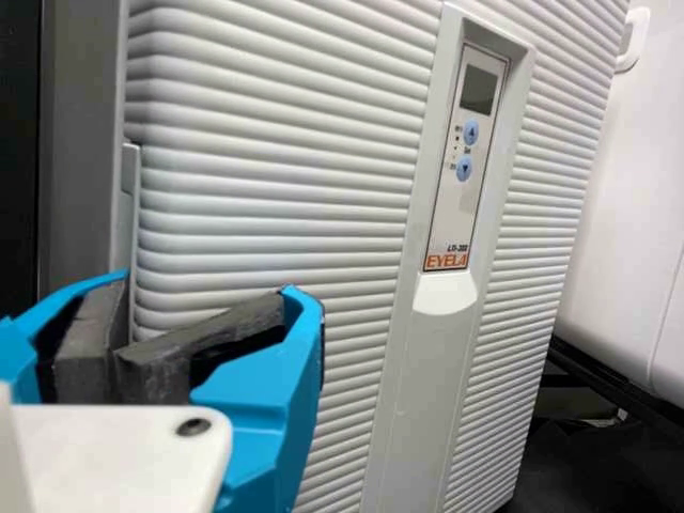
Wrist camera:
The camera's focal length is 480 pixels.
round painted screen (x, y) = no round painted screen in view
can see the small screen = true
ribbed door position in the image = column 279, row 182
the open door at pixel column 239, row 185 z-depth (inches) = not found
